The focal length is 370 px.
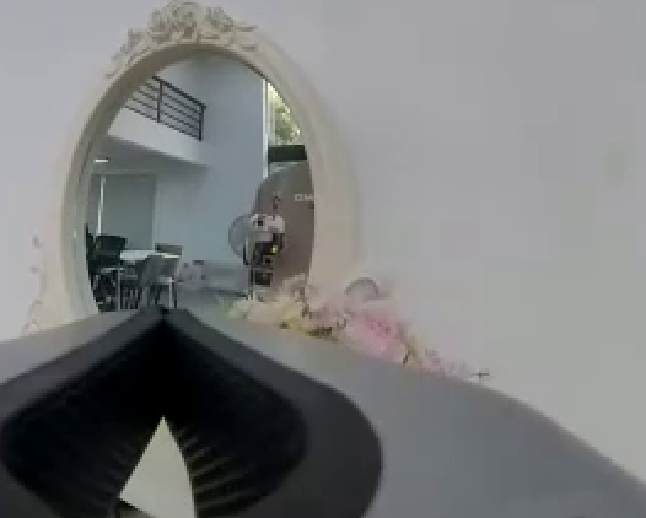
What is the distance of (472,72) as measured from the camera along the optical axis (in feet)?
1.547

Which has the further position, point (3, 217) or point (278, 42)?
point (3, 217)

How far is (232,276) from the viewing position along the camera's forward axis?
54.4 cm

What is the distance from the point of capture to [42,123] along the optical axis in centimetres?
58.2

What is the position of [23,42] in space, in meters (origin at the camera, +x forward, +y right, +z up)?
(0.591, -0.713, 0.509)

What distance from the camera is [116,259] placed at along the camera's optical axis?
57.8 cm

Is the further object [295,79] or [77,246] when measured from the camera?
[77,246]

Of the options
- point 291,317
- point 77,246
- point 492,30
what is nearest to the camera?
point 291,317

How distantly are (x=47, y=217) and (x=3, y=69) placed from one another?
19.68 inches

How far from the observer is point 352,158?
0.488 m

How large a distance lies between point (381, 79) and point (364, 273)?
251mm

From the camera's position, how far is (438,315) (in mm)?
496

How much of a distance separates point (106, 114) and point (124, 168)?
113 mm

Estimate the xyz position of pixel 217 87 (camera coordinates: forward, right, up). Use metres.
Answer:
(0.527, -0.154, 0.267)

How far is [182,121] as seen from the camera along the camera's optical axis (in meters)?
0.543

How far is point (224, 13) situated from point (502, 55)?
401mm

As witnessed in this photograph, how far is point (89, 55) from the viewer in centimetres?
55.2

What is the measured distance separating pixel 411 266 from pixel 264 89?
318mm

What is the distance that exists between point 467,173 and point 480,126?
6.1cm

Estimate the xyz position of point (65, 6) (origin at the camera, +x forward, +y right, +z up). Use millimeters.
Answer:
(561, -558, 566)

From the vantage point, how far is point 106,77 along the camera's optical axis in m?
0.517

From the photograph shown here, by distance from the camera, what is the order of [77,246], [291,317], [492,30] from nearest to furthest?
[291,317], [492,30], [77,246]
